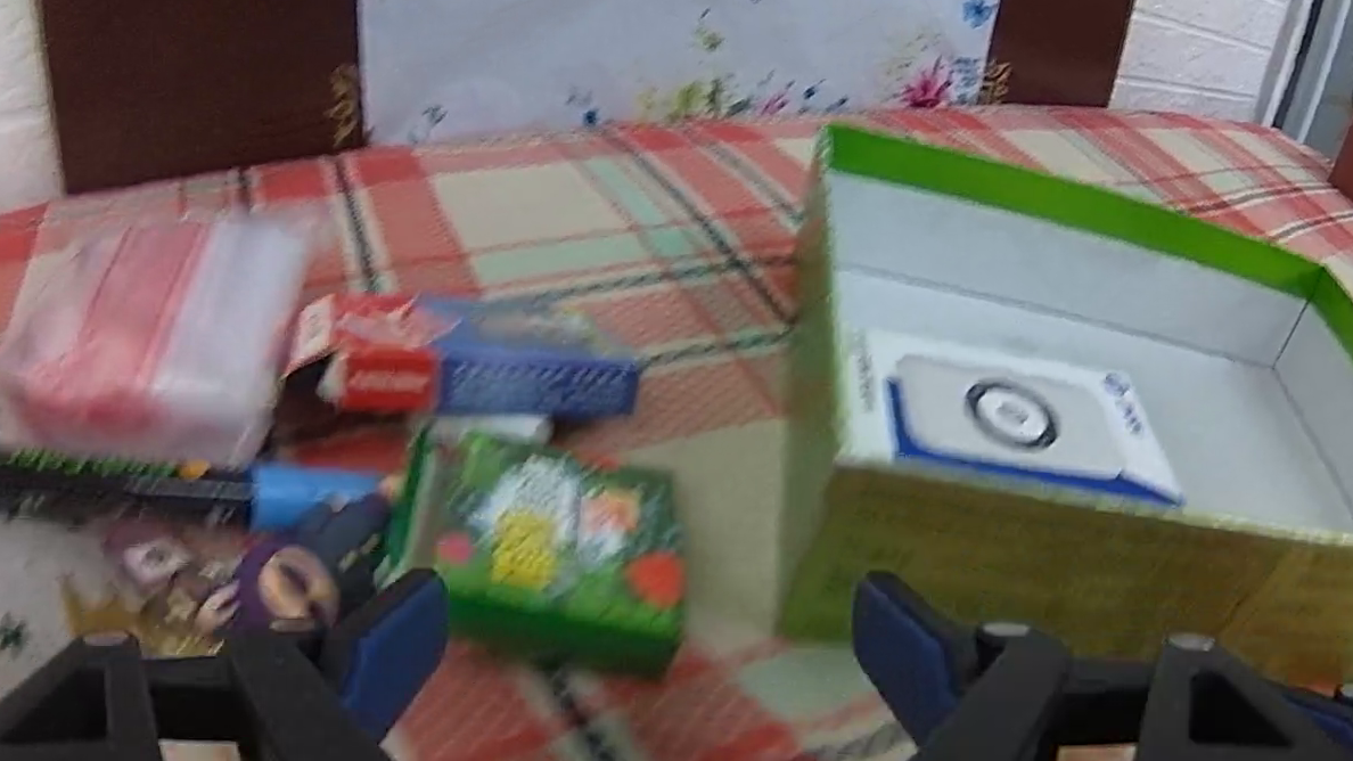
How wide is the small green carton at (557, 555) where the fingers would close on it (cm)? My estimate is 6.5 cm.
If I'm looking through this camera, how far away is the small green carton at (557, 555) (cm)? The depth is 19.6 cm.
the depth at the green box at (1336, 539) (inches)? The green box at (1336, 539) sits about 6.6 in away.
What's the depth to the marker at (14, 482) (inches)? Its depth is about 6.4 in.
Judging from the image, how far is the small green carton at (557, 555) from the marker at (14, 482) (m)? Estimated: 0.137 m.
